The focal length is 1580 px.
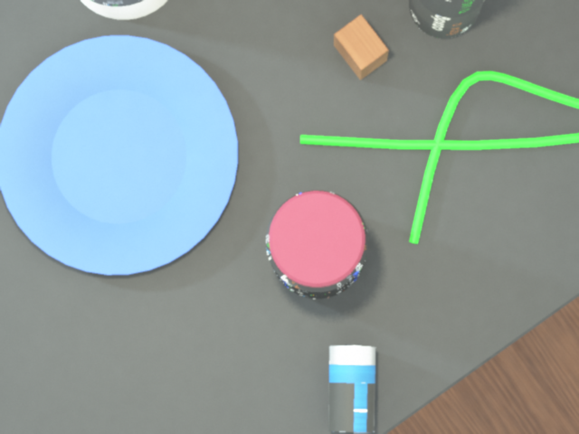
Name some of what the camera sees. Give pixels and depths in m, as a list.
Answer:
- block [360, 47]: 1.137 m
- battery [352, 389]: 1.116 m

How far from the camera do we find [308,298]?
115.7 centimetres

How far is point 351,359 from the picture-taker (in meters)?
1.119

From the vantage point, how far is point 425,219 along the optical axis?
3.810 ft

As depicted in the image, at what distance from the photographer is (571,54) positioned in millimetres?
1172

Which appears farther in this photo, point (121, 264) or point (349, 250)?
point (121, 264)

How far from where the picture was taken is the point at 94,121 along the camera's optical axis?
3.842 feet

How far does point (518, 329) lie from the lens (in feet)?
3.775

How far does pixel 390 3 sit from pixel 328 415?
0.310 m

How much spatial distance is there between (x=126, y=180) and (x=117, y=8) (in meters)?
0.126

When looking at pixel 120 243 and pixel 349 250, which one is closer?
pixel 349 250

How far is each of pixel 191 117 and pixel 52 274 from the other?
0.154 m

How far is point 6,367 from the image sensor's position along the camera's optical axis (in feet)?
3.796

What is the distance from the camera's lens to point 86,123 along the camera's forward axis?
1171mm

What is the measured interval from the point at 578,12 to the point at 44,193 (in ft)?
1.372

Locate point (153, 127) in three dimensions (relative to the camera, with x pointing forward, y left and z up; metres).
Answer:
(1.170, 0.101, 0.067)

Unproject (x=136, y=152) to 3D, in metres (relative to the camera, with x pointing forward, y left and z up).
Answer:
(1.168, 0.113, 0.048)

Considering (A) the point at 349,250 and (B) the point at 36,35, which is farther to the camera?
(B) the point at 36,35
